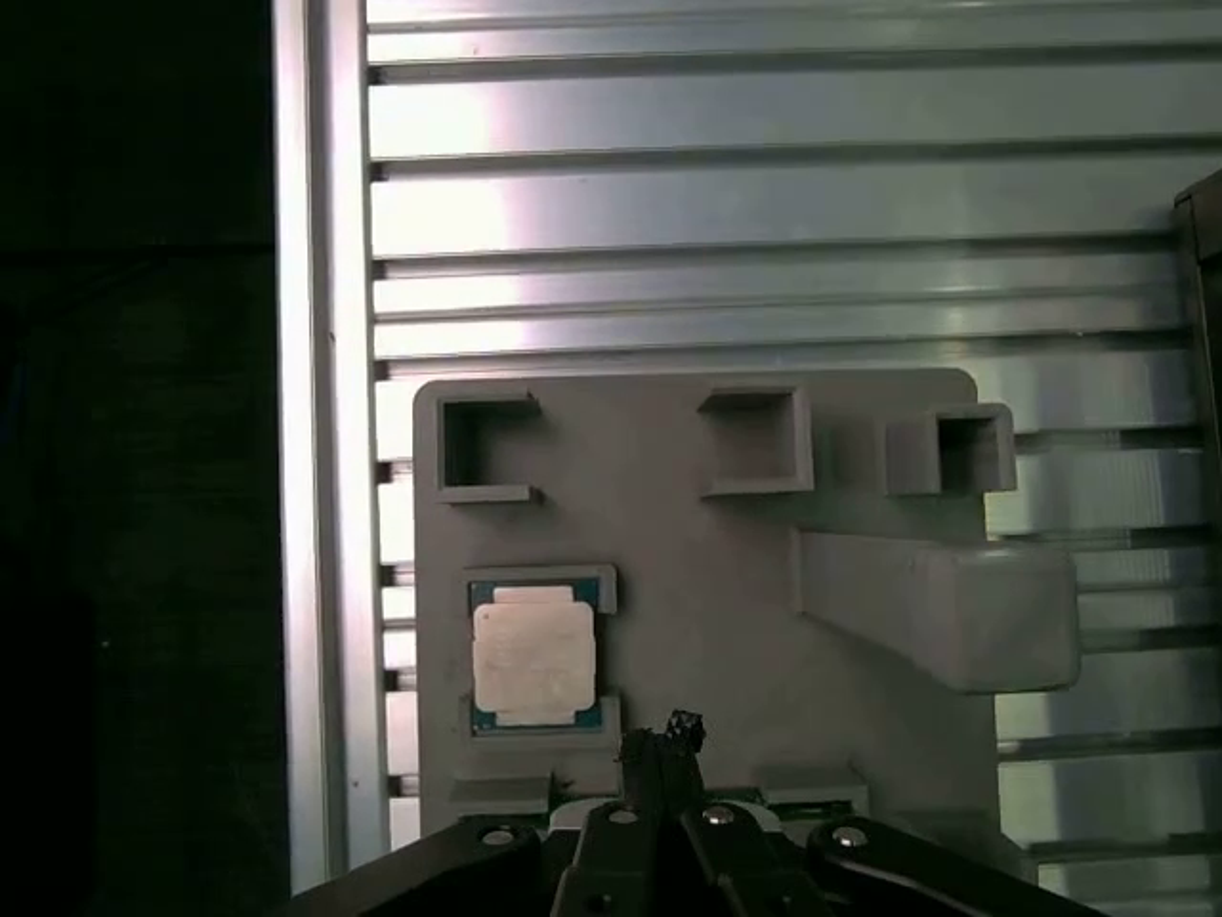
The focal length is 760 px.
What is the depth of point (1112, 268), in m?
0.303
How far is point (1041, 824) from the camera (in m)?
0.291
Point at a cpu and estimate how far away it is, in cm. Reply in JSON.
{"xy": [533, 654], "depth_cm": 26.9}
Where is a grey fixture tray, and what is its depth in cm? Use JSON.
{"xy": [726, 440], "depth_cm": 28.8}
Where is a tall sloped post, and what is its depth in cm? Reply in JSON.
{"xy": [936, 604], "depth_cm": 15.2}
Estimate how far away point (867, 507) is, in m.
0.289
